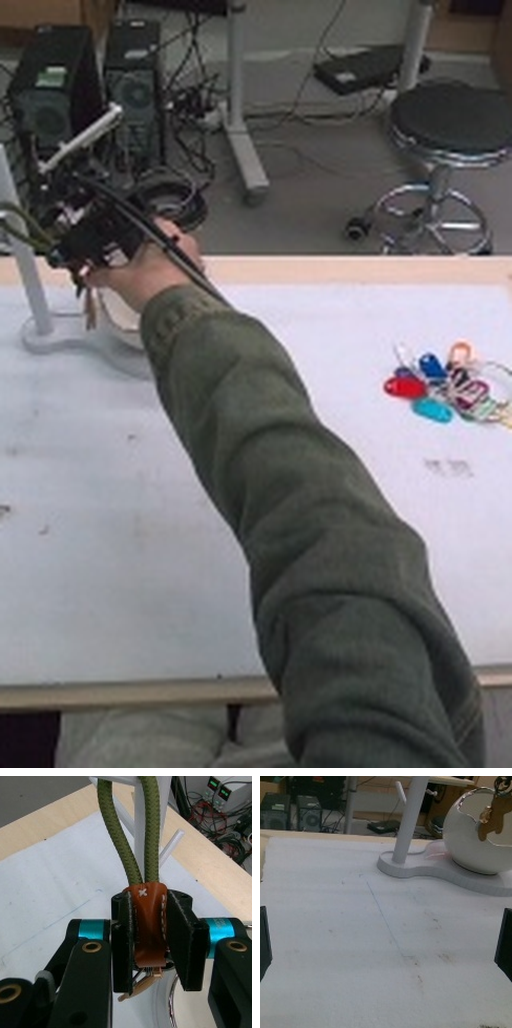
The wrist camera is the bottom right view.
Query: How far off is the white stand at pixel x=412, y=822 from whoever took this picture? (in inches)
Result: 12.5 in.
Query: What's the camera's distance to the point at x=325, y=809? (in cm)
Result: 260.1 cm.
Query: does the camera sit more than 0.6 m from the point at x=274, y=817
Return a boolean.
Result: True
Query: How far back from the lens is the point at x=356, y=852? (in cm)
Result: 38.1 cm.
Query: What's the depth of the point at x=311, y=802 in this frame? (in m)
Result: 1.594 m.
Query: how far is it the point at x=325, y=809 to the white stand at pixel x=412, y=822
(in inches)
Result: 101.3 in.
